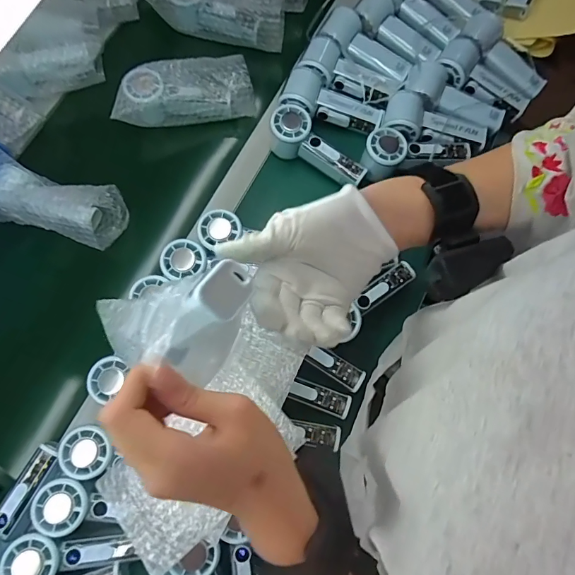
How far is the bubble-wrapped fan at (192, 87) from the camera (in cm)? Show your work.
Edge pixels: (115, 97), (253, 87)
True size: about 20.6 cm
Apparent size = sqrt((253 - 115)^2 + (97 - 87)^2) = 138 px
Focal length: about 400 px
Distance from the camera = focal length * true size / apparent size = 400 * 20.6 / 138 = 59.7 cm
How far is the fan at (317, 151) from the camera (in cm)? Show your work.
Edge pixels: (276, 108), (356, 186)
True size: about 16.3 cm
Apparent size = sqrt((356 - 276)^2 + (186 - 108)^2) = 112 px
Distance from the camera = focal length * true size / apparent size = 400 * 16.3 / 112 = 58.2 cm
